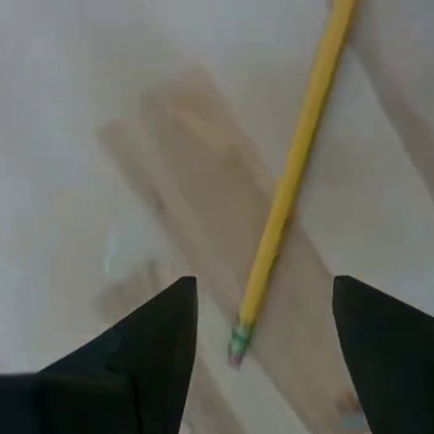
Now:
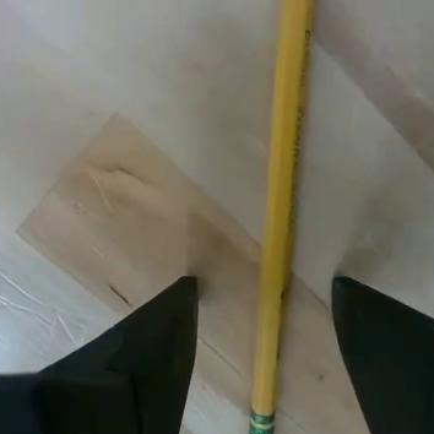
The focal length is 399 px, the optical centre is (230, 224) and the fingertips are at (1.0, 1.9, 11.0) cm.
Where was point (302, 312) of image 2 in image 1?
[296, 248]
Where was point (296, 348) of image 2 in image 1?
[284, 278]
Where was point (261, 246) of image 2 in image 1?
[275, 186]
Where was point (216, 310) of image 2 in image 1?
[228, 229]
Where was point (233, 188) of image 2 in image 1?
[265, 138]
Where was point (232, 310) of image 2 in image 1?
[239, 228]
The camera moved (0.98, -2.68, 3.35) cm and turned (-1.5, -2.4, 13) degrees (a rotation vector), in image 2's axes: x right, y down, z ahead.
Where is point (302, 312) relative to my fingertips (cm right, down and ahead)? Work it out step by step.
Same point in image 1: (296, 248)
Lens distortion: small
With the camera's turn undone = (296, 248) rotated by (1.5, 2.4, -13) degrees = (316, 220)
Disparity in y = 220 - 312 = -92 px
Pixels from centre = 220 - 224 = -4 px
Depth = (focal length * move down - pixels from centre * move ahead) / disparity = (399 * (-2.68) - (-4) * 3.35) / (-92) = (-1069.32 - (-13.4)) / (-92) = -1055.92 / (-92) = 11.5 cm
Right of the camera = (x - centre x) * depth / focal length = (302 - 230) * 11.5 / 399 = 2.1 cm
Down from the camera = (y - centre y) * depth / focal length = (312 - 224) * 11.5 / 399 = 2.5 cm
Offset = (right, down, depth) - fingertips = (2.1, 2.5, 11.5) - (1.0, 1.9, 11.0) = (1.1, 0.6, 0.5) cm
Would closing now pinch that exact spot? yes
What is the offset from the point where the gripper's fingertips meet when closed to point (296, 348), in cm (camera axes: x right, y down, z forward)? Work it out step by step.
Same point in image 1: (284, 278)
Lens distortion: small
With the camera's turn undone = (284, 278) rotated by (1.5, 2.4, -13) degrees = (310, 252)
Disparity in y = 252 - 348 = -96 px
Pixels from centre = 252 - 224 = 28 px
Depth = (focal length * move down - pixels from centre * move ahead) / disparity = (399 * (-2.68) - 28 * 3.35) / (-96) = (-1069.32 - 93.8) / (-96) = -1163.12 / (-96) = 12.1 cm
Right of the camera = (x - centre x) * depth / focal length = (296 - 230) * 12.1 / 399 = 2.0 cm
Down from the camera = (y - centre y) * depth / focal length = (348 - 224) * 12.1 / 399 = 3.8 cm
Offset = (right, down, depth) - fingertips = (2.0, 3.8, 12.1) - (1.0, 1.9, 11.0) = (1.0, 1.9, 1.1) cm
Would closing now pinch that exact spot? no
